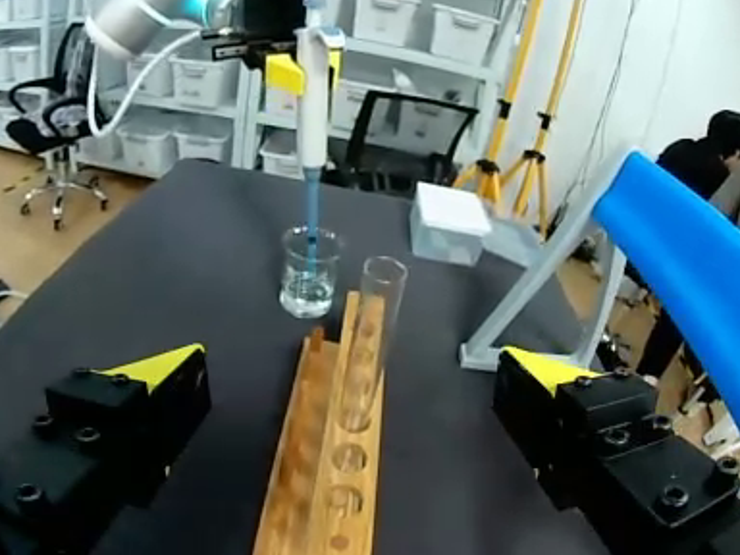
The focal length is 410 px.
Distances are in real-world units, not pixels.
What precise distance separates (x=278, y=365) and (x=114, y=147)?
2.158 m

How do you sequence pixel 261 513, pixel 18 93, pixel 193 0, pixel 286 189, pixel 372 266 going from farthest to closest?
pixel 18 93
pixel 286 189
pixel 193 0
pixel 261 513
pixel 372 266

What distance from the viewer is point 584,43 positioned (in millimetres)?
1867

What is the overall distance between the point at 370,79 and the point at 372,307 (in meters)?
2.058

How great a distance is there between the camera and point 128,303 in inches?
15.49

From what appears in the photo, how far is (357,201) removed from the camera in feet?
2.326

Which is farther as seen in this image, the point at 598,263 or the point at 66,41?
the point at 598,263

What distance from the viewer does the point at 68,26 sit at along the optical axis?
147.1 centimetres

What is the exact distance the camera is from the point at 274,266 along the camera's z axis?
511mm

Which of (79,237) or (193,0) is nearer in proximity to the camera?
(193,0)

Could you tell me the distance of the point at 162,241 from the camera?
495 millimetres

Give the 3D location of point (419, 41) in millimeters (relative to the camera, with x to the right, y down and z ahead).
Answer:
(268, -1213, 1847)

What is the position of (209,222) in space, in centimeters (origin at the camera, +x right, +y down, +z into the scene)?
(-23.5, -7.6, 55.9)

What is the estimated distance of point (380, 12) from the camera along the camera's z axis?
4.825 ft

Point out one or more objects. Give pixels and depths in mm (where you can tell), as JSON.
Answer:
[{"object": "beaker", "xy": [311, 276]}, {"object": "white box", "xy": [453, 212], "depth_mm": 587}, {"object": "rack", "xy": [318, 475], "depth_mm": 218}]

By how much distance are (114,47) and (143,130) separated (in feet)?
5.956

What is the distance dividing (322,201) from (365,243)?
138 millimetres

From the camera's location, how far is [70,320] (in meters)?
0.347
